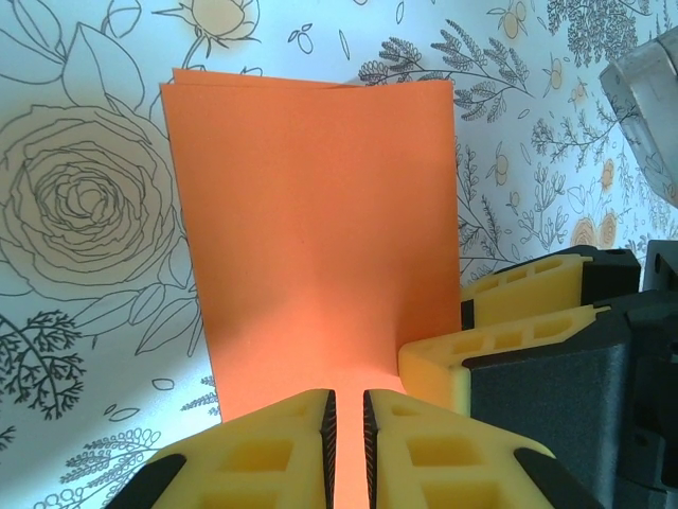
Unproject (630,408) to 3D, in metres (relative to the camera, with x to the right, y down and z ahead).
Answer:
(0.070, 0.037, 0.099)

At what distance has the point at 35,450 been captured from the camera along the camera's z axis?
0.281 ft

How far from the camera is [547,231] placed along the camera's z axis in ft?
0.72

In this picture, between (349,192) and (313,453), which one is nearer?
(313,453)

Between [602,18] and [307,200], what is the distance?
9.15 inches

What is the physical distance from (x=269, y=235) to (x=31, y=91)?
0.06 metres

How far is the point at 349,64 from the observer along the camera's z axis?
127 mm

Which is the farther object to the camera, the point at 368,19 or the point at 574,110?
the point at 574,110

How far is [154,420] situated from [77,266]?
0.136 feet

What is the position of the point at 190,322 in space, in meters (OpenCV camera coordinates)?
(-0.038, 0.017, 0.104)

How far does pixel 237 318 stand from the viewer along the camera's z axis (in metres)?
0.11

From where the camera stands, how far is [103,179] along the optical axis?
88mm

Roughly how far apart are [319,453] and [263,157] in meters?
0.08

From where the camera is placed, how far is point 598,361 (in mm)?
91

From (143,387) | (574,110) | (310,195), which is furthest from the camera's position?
(574,110)

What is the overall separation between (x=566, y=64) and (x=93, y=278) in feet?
0.78

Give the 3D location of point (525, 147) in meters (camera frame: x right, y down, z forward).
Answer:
(0.088, -0.052, 0.198)

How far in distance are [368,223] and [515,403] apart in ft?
0.22

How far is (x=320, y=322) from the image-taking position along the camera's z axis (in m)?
0.13

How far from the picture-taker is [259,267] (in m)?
0.11

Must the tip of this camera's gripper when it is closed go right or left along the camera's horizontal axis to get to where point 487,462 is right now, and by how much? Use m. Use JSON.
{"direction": "right", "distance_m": 0.020}

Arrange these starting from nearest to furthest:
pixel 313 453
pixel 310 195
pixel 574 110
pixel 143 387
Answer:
1. pixel 313 453
2. pixel 143 387
3. pixel 310 195
4. pixel 574 110

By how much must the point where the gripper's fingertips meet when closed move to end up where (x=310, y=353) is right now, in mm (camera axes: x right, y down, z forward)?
(-12, -4, 35)

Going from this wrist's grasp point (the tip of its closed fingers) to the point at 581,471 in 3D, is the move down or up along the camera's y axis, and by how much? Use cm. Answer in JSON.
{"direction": "down", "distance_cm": 1.9}

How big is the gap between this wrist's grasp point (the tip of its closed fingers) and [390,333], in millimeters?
52

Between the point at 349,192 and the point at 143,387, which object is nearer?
the point at 143,387

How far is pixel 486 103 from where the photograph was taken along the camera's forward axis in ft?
0.57
